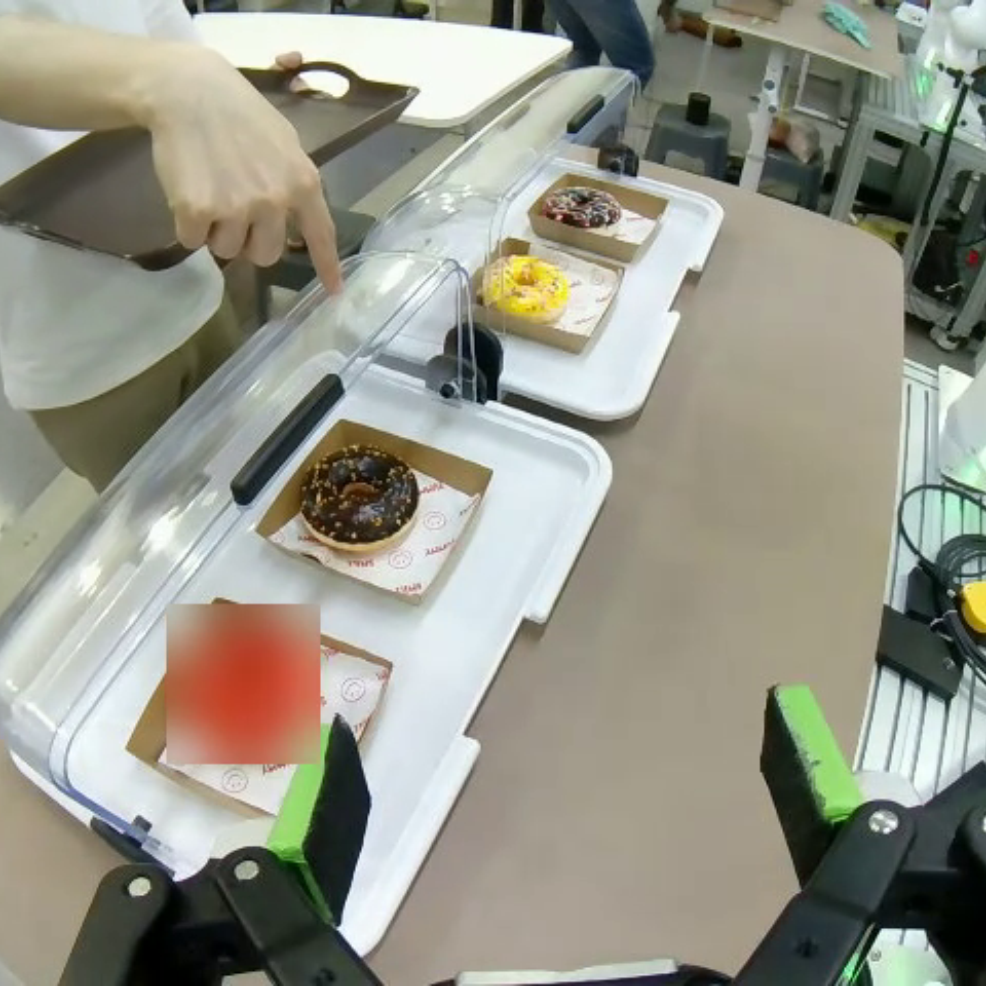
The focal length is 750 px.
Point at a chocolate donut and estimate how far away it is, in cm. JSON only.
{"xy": [358, 494], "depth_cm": 56.9}
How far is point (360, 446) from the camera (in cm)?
59.9
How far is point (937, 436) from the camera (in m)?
0.887
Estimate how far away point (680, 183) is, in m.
0.969
